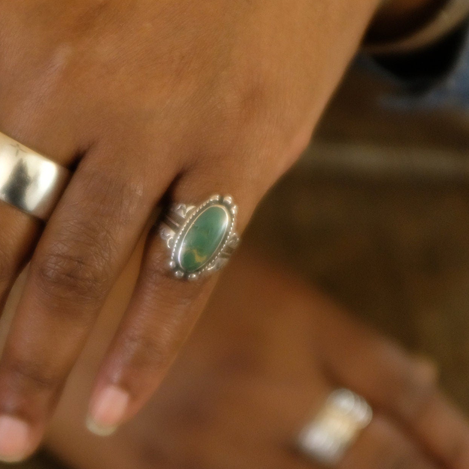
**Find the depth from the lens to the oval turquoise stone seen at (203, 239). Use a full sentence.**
In this image, the depth of the oval turquoise stone seen at (203, 239) is roughly 22.0 centimeters.

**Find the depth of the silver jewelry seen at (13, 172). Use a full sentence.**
In this image, the depth of the silver jewelry seen at (13, 172) is roughly 21.7 centimeters.

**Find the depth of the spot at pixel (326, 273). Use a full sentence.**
In this image, the depth of the spot at pixel (326, 273) is roughly 32.7 centimeters.

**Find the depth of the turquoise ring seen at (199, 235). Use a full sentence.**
In this image, the depth of the turquoise ring seen at (199, 235) is roughly 22.0 centimeters.

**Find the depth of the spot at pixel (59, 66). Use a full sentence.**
In this image, the depth of the spot at pixel (59, 66) is roughly 21.7 centimeters.

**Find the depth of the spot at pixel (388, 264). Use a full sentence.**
In this image, the depth of the spot at pixel (388, 264) is roughly 32.7 centimeters.

